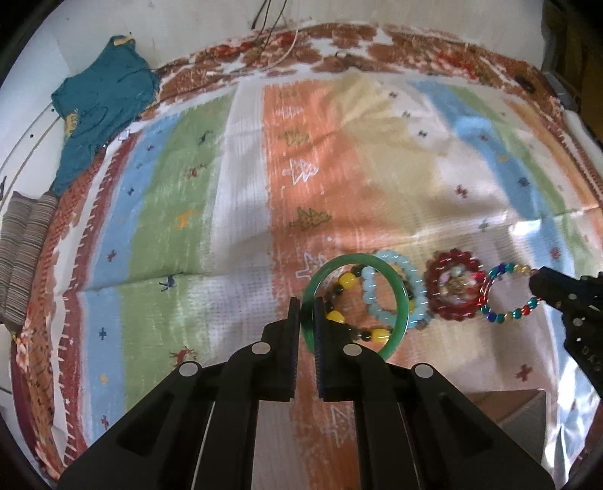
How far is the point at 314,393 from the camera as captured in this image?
156 millimetres

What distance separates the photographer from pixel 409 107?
12.35 inches

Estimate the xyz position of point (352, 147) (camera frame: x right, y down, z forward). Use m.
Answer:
(0.061, -0.130, 0.275)

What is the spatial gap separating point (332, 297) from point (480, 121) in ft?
1.453

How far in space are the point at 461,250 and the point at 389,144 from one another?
0.166 metres

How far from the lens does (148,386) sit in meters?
0.159

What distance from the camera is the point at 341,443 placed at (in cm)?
13.4

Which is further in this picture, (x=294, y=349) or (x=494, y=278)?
(x=494, y=278)

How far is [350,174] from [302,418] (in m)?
0.251

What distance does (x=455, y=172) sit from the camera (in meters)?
0.242

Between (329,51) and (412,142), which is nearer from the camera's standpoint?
(412,142)

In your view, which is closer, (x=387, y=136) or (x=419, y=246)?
(x=419, y=246)

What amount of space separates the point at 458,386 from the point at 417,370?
155 mm

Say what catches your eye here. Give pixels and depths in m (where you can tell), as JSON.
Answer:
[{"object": "green bangle", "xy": [395, 286]}, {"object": "yellow-and-black bead bracelet", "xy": [348, 280]}, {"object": "striped cloth", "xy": [241, 211], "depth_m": 0.244}]

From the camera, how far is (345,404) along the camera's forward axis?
0.152 m

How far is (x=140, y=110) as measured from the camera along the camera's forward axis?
1.406 feet

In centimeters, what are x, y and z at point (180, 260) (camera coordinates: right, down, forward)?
(-13.1, 1.2, 21.8)

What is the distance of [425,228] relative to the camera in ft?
0.686
